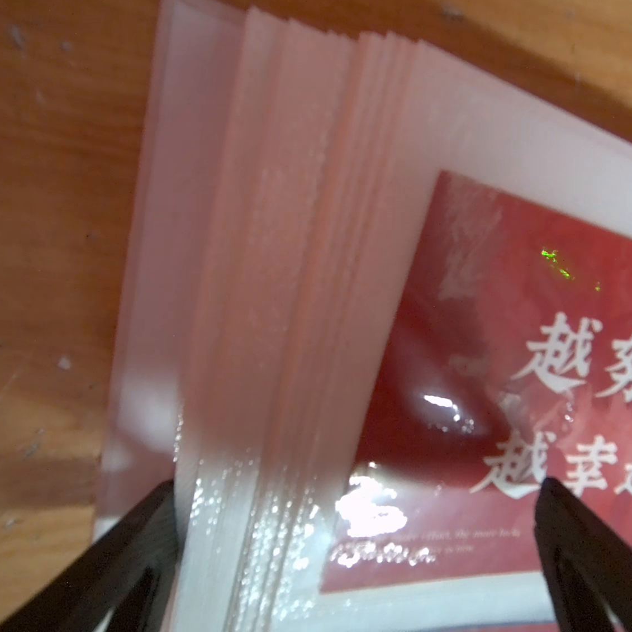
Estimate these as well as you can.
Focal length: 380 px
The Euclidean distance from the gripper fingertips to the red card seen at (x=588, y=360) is 0.072 metres.
